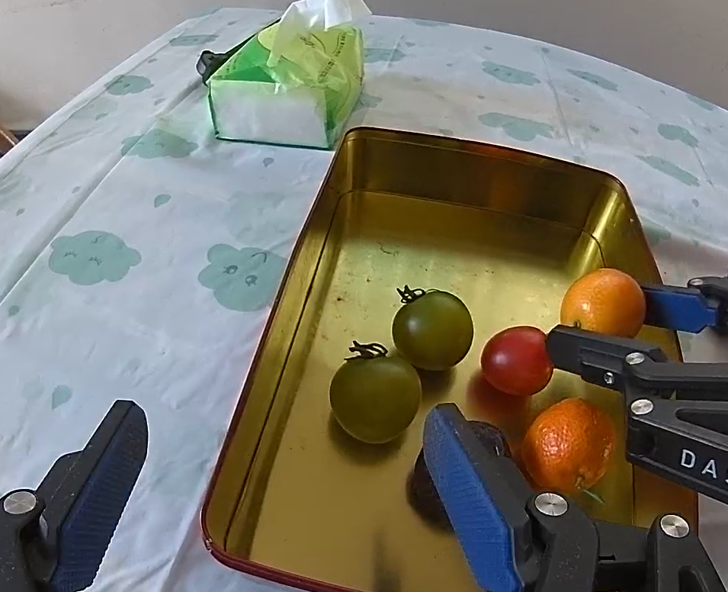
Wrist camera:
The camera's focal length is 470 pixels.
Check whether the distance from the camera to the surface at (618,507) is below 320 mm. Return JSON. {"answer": true}
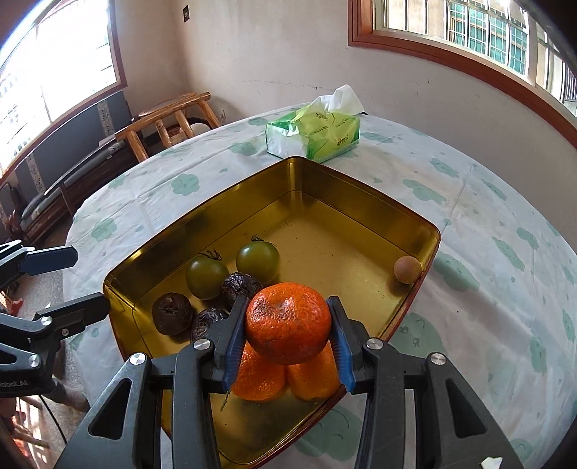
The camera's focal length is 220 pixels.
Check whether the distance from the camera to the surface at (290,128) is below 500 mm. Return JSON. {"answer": true}
